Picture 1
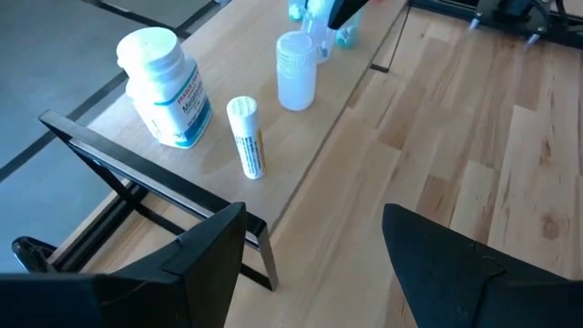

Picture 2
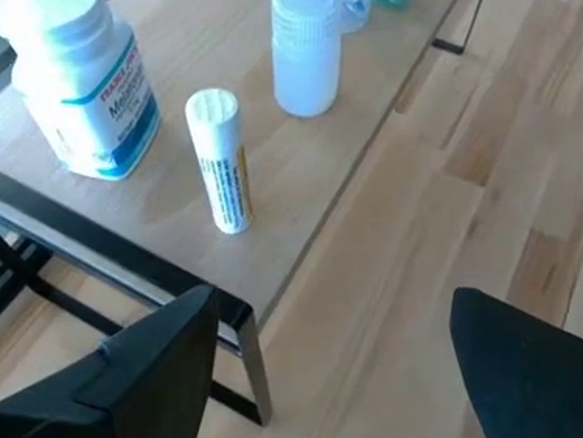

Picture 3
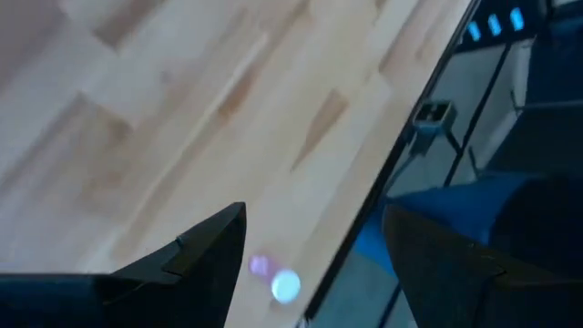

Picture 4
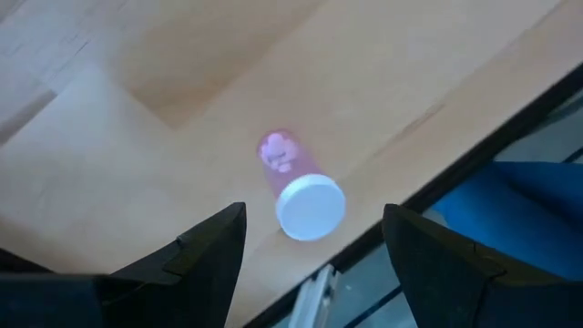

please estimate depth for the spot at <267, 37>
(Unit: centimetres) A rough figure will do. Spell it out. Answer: fourteen centimetres
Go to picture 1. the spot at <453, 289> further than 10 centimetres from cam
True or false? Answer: false
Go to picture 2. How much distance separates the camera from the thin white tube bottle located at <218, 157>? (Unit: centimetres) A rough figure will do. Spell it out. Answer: eighteen centimetres
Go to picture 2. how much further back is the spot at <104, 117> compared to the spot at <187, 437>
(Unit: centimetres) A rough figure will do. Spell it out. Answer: thirteen centimetres
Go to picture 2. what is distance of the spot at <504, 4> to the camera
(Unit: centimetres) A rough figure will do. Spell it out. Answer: fifty-four centimetres
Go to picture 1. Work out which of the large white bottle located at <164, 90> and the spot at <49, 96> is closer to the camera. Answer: the large white bottle located at <164, 90>
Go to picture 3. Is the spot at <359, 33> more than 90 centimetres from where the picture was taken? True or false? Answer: false
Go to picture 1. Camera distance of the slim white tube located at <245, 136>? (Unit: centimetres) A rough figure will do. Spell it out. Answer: eighteen centimetres
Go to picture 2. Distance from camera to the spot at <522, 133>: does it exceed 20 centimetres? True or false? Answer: true
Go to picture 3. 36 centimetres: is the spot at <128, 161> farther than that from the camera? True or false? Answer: false
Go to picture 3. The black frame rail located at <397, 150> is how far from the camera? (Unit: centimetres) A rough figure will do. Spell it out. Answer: forty-three centimetres
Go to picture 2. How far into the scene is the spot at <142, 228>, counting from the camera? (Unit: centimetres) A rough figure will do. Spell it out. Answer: twenty-three centimetres
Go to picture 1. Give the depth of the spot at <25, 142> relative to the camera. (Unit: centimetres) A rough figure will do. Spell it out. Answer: one hundred forty-four centimetres
